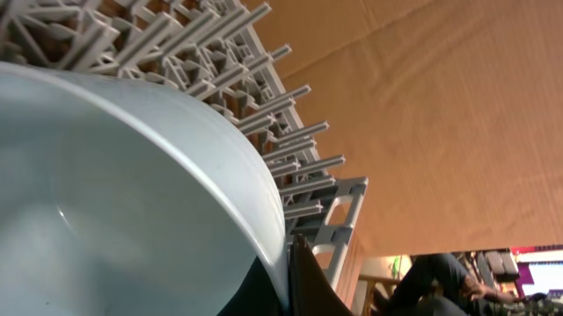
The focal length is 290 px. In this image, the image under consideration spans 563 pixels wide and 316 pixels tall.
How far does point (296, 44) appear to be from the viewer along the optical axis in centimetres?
44.7

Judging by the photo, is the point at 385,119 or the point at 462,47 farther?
the point at 385,119

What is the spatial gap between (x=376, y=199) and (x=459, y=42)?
0.930ft

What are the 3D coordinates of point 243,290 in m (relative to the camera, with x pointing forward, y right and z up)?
(0.061, -0.008, -0.029)

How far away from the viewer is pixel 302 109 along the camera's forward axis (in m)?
0.498

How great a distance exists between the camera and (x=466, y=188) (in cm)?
44.6

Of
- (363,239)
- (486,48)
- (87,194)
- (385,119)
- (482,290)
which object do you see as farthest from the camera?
(482,290)

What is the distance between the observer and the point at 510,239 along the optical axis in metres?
0.456

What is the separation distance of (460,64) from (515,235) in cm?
29.5

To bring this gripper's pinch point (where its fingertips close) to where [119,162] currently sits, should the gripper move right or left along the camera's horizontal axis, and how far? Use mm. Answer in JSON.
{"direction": "left", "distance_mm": 72}

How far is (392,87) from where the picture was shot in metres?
0.420

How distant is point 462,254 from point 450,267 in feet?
0.848

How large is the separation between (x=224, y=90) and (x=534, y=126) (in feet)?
1.328

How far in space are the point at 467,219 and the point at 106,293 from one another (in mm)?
520

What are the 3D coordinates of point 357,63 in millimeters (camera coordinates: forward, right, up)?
(424, 117, 139)

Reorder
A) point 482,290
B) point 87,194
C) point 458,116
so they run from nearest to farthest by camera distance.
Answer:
point 87,194 < point 458,116 < point 482,290

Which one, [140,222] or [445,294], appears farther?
[445,294]

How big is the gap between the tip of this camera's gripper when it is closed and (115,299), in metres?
0.096

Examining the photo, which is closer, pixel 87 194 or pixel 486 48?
pixel 87 194

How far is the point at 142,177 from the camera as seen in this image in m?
0.133

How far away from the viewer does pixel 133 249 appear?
143mm

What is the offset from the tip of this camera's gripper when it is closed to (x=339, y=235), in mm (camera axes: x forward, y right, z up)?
(236, 71, -57)

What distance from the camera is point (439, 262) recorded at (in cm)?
160.1

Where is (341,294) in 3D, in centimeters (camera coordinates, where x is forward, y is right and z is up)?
(48.0, 10.6, -23.4)

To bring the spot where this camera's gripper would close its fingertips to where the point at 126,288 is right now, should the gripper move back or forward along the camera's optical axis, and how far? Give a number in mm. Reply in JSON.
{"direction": "forward", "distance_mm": 45}

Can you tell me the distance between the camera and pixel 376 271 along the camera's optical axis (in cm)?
234.0

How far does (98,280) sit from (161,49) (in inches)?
8.83
